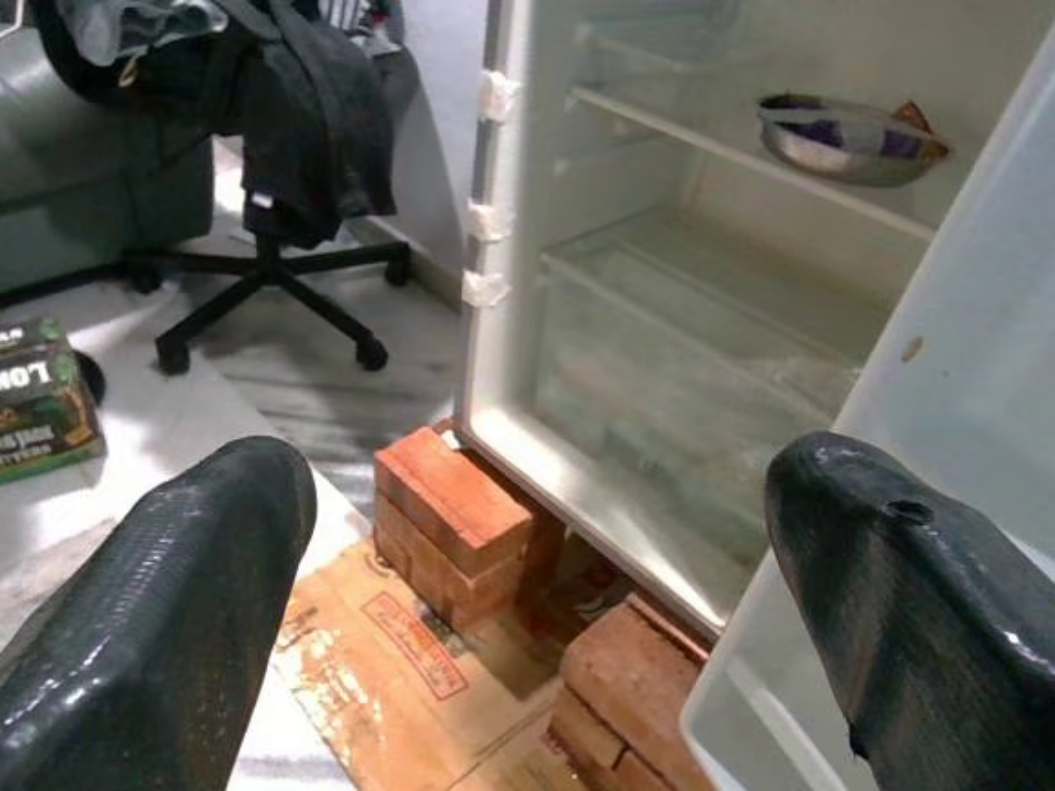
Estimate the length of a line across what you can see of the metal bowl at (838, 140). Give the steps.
Actual size ≈ 14.0 cm
Edge pixels: (760, 127), (941, 159)
Size in the image = √((941 − 760)² + (159 − 127)²) = 184 px
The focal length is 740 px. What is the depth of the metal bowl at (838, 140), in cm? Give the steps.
Distance from the camera = focal length × actual size ÷ size in the image = 740 × 14.0 ÷ 184 = 56.3 cm
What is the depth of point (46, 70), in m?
1.211
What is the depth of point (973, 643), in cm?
6.1
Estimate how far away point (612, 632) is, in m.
0.783
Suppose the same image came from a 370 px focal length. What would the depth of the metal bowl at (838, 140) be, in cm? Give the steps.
Distance from the camera = focal length × actual size ÷ size in the image = 370 × 14.0 ÷ 184 = 28.2 cm
